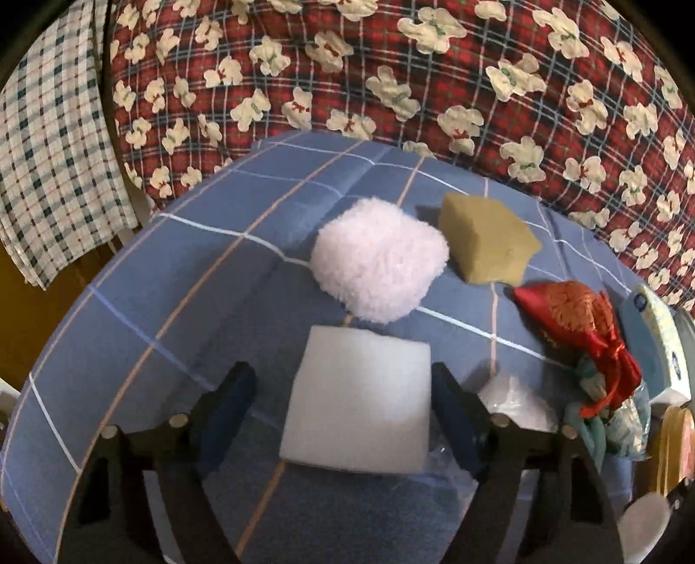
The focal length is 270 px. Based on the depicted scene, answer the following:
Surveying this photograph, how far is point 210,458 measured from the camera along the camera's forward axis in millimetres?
65

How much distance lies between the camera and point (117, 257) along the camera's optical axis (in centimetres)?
15.6

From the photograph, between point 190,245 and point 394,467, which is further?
point 190,245

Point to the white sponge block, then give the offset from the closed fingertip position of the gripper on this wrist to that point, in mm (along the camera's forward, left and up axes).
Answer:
(361, 399), offset (-37, -8, -3)

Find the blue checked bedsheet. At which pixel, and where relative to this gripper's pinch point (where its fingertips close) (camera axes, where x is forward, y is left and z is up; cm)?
(174, 303), offset (0.6, 9.8, 3.1)

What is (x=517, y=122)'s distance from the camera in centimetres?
21.7

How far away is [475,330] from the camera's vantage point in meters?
0.147

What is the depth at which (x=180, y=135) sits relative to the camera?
395 mm

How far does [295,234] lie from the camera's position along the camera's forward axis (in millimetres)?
182

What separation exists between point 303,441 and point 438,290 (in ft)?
0.408

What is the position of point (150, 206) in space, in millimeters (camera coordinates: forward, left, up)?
(570, 530, 253)

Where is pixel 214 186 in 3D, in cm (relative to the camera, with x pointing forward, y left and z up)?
(22.3, 12.3, 10.8)

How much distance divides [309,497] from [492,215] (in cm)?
20.0

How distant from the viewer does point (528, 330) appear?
0.491ft

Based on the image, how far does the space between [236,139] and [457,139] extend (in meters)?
0.366

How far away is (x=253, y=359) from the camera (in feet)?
0.405

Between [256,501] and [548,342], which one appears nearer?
[256,501]

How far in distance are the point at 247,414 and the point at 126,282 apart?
5.12 inches

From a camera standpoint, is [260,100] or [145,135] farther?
[145,135]
